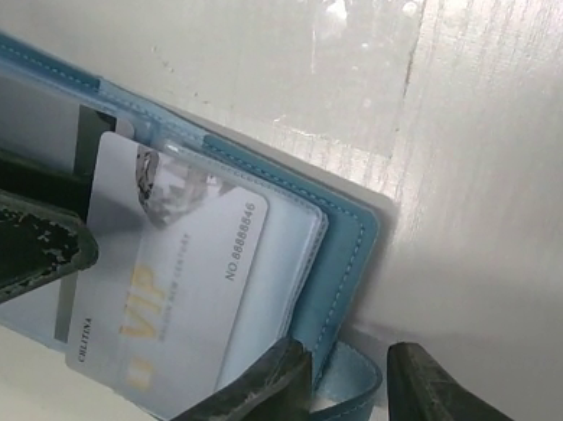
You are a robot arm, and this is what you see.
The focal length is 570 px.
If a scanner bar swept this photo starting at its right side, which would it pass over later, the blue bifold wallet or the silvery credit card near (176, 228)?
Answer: The blue bifold wallet.
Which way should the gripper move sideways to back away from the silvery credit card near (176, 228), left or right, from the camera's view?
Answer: Right.
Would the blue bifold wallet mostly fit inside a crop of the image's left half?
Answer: Yes.
